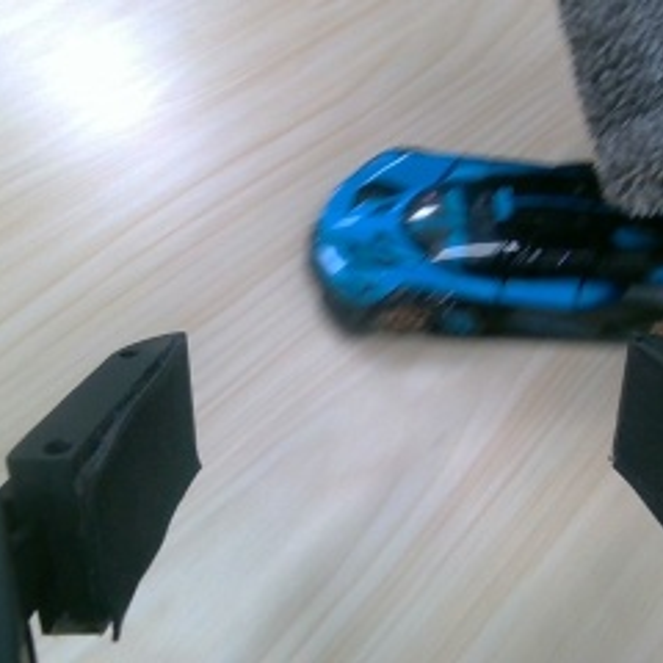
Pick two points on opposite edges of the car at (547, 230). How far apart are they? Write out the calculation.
Real size ≈ 5.7 cm
Opposite edges: (544, 335), (549, 167)
Size in the image = sqrt((549 - 544)^2 + (335 - 167)^2) = 168 px
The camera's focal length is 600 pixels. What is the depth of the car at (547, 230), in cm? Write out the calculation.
Depth = focal length * real size / size in the image = 600 * 5.7 / 168 = 20.4 cm
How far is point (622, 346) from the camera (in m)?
0.207
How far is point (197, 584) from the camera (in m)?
0.168
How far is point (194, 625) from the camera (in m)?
0.163
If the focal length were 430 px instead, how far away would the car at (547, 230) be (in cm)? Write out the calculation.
Depth = focal length * real size / size in the image = 430 * 5.7 / 168 = 14.6 cm
